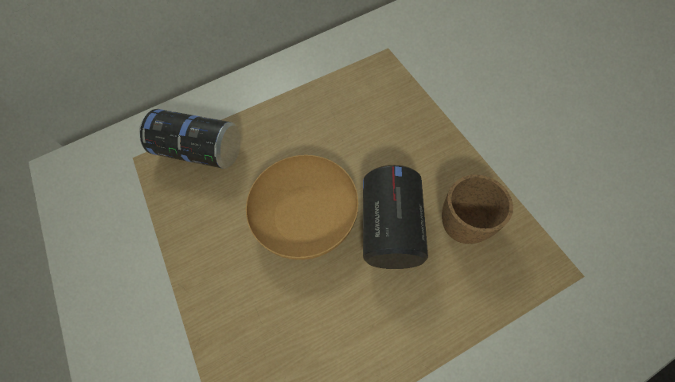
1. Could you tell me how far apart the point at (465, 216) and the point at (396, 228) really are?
12.7 cm
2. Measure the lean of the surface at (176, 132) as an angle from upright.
68 deg
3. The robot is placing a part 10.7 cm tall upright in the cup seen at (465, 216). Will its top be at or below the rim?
no
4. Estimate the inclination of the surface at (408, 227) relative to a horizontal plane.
20 deg
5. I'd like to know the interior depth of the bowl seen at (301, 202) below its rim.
3.6 cm
